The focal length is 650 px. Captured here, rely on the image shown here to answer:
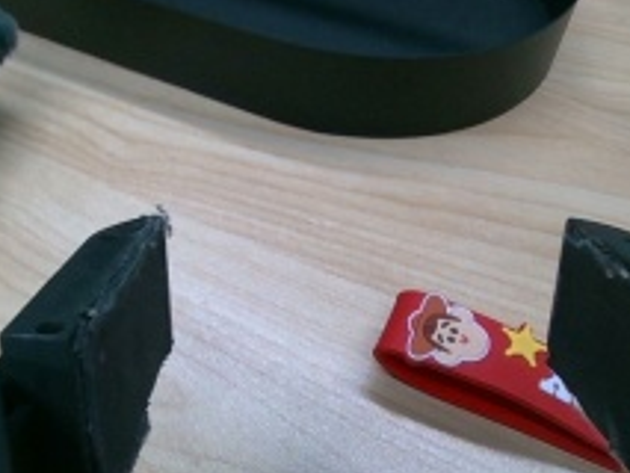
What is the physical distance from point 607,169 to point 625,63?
6.4cm

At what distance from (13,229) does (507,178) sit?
140 millimetres

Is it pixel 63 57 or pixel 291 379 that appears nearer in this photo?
pixel 291 379

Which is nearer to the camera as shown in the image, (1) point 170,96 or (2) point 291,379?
(2) point 291,379

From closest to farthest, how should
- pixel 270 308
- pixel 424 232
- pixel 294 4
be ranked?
pixel 270 308
pixel 424 232
pixel 294 4

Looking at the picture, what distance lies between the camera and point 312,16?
24.2cm

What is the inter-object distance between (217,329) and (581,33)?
18.9 cm

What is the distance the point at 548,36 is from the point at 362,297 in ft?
0.348

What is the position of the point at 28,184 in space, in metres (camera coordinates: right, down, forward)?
(-0.081, -0.015, 0.180)

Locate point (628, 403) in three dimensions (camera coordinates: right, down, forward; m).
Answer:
(0.039, 0.021, 0.080)

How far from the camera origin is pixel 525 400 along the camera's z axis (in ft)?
0.434

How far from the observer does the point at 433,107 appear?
0.195m

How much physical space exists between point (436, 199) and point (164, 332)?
4.30 inches

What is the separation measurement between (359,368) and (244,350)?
0.027 metres

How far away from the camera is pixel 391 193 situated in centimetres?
18.7

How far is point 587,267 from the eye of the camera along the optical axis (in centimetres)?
8.9

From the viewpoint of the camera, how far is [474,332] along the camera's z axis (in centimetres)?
14.0

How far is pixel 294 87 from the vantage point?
0.629 ft

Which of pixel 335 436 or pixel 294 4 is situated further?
pixel 294 4

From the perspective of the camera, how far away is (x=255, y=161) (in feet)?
0.629

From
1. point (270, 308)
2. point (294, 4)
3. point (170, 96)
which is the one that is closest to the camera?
point (270, 308)

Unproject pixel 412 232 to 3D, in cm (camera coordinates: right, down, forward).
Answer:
(2.7, -0.1, 17.7)

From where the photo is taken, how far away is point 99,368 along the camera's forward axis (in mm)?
70
